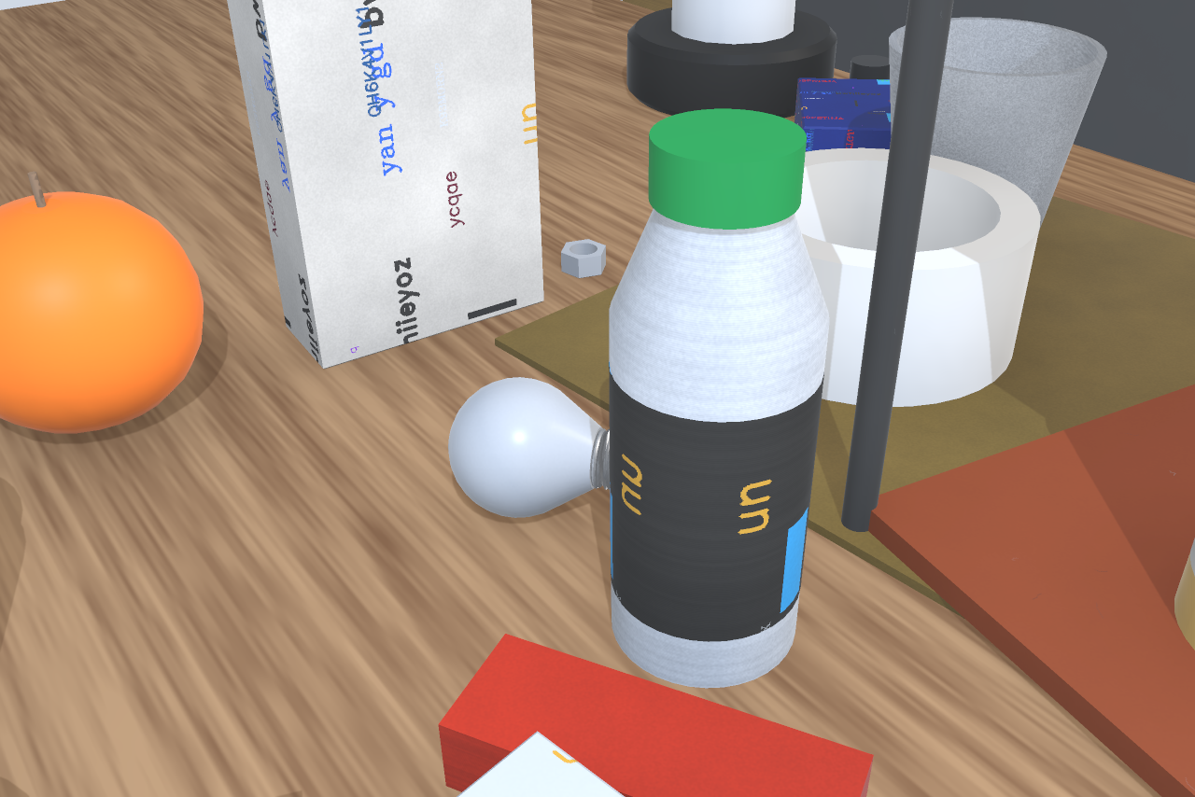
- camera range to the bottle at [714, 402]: 0.23 meters
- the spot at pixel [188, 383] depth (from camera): 0.39 meters
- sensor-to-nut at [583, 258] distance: 0.44 meters
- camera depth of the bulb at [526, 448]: 0.30 meters
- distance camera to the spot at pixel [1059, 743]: 0.25 meters
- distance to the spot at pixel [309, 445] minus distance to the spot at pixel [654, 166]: 0.14 meters
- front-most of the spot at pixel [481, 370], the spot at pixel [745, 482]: The spot at pixel [745, 482]
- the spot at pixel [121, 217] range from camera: 0.34 meters
